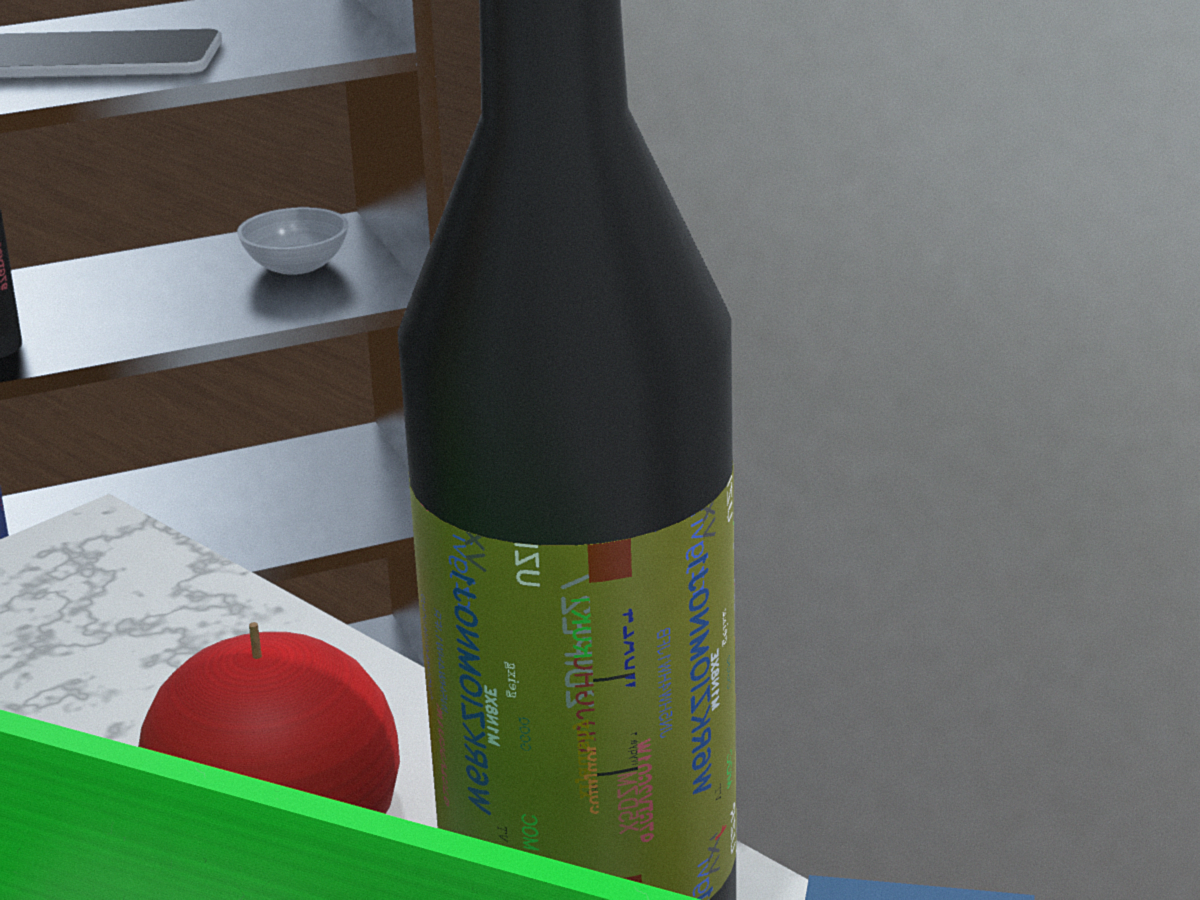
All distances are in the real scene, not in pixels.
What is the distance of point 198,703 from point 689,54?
38.2cm

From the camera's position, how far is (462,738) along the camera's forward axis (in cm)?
54.4

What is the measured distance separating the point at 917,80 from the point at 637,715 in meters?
0.36

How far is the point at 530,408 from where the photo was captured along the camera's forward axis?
49.2 cm

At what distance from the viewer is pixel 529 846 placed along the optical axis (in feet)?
1.79

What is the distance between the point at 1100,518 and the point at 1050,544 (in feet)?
0.09

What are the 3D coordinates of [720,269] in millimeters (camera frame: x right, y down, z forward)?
(48, -72, 923)

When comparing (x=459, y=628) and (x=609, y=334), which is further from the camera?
(x=459, y=628)

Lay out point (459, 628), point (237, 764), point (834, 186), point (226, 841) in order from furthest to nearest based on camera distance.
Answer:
point (834, 186) > point (237, 764) > point (459, 628) > point (226, 841)

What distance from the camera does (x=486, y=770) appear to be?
543mm

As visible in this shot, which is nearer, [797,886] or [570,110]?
[570,110]

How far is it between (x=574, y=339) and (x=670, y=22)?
431 mm

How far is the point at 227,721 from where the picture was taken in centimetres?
61.1

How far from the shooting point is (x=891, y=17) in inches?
32.11

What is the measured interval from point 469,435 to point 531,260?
41 millimetres

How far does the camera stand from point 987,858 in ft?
3.06

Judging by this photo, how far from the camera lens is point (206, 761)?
0.61 metres

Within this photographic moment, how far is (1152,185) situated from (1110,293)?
44 mm

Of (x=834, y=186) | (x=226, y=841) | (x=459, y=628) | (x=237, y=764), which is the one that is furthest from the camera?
(x=834, y=186)

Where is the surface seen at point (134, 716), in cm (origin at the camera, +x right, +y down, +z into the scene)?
(-14.6, 8.4, 72.4)

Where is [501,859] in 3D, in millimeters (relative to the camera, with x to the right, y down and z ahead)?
(-19, 81, 453)

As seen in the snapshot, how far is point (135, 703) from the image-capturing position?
730mm

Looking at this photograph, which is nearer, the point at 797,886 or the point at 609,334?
the point at 609,334
